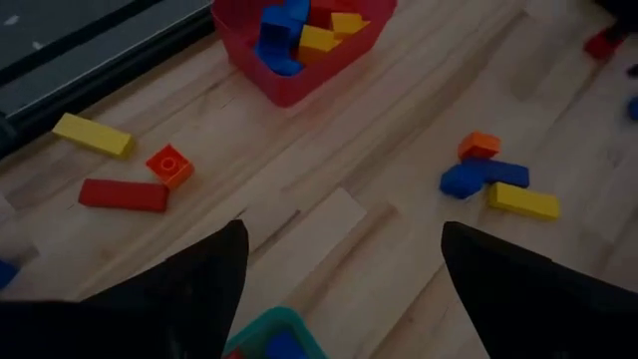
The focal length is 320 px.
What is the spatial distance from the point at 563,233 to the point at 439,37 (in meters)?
0.297

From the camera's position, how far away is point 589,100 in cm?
44.3

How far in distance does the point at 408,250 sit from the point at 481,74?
271mm

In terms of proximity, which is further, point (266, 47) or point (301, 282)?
point (266, 47)

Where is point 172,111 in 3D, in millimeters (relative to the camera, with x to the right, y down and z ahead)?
(-166, -80, 359)

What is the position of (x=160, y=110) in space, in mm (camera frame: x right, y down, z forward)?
(-179, -80, 358)

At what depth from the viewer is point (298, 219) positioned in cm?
33.4

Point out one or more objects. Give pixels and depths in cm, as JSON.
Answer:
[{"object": "red bin", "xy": [299, 78], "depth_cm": 33.2}]

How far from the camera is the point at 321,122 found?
378 millimetres

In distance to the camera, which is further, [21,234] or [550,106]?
[550,106]

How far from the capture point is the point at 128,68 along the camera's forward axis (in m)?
0.356

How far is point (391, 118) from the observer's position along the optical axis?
1.287ft

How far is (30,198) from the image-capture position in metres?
0.308

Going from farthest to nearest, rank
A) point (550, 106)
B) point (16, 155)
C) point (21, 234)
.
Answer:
point (550, 106), point (16, 155), point (21, 234)

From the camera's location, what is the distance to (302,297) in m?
0.308

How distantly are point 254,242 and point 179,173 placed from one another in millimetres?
100

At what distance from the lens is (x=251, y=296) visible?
30.2 centimetres

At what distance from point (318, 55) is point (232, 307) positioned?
345 millimetres
